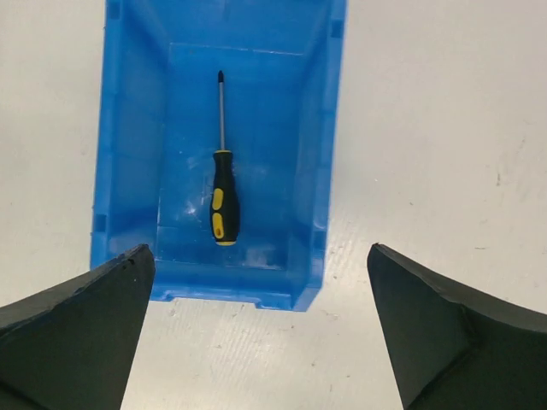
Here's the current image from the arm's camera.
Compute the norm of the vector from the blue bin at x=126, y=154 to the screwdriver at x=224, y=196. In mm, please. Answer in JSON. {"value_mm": 95}
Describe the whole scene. A blue plastic bin sits on a pale, scuffed surface, with a black and yellow screwdriver lying inside it. Two dark gripper fingers reach in from the bottom corners of the view.
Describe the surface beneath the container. It is a pale, off-white surface with scuffs and small marks.
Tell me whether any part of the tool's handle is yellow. Yes, the handle has yellow parts.
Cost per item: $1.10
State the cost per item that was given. $1.10 per item
